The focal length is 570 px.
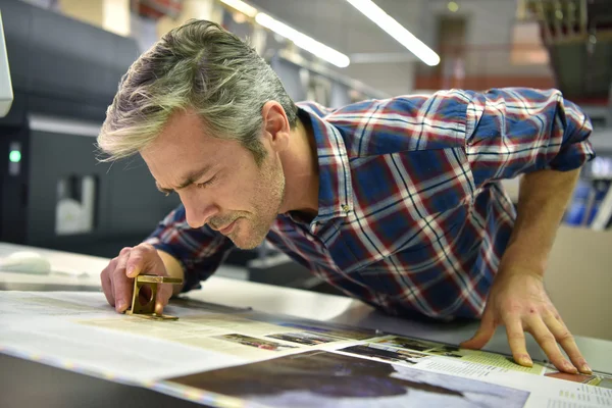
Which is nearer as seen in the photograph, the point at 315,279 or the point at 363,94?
the point at 315,279

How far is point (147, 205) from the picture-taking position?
2512 mm

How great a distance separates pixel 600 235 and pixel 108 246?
5.84ft

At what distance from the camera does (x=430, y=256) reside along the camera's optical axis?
118 cm

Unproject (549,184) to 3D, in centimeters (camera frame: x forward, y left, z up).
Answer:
(122, -52, 4)

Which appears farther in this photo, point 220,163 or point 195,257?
point 195,257

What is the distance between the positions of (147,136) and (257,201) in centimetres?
23

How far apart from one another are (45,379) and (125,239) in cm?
186

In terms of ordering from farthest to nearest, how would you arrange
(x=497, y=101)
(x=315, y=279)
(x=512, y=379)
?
1. (x=315, y=279)
2. (x=497, y=101)
3. (x=512, y=379)

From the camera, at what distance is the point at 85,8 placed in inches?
123

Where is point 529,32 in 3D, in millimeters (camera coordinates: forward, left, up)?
(11156, -4347, 3337)

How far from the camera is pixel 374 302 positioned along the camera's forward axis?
136 cm

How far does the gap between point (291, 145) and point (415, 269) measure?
1.20 ft

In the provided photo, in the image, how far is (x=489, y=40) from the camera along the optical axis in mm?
11305

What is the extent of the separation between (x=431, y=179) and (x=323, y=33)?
339 inches

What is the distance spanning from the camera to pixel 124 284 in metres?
1.04

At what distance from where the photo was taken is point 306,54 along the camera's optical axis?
28.6 ft

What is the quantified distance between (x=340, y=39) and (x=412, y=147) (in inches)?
333

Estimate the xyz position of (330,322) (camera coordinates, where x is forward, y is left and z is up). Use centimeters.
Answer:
(114, -5, -24)

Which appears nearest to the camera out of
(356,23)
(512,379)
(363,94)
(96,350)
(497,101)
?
(96,350)

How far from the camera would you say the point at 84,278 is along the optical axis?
134cm

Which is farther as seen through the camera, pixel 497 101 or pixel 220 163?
pixel 497 101

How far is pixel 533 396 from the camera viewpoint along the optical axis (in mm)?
652
